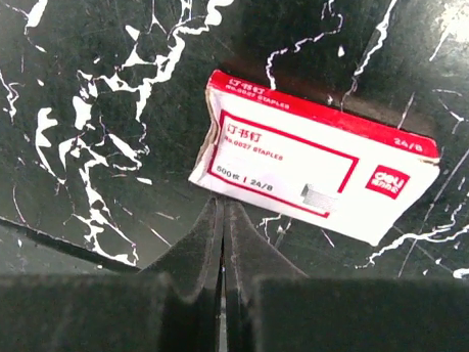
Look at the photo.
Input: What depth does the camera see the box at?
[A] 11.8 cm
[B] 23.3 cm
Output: A
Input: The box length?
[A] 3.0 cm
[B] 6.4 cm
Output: B
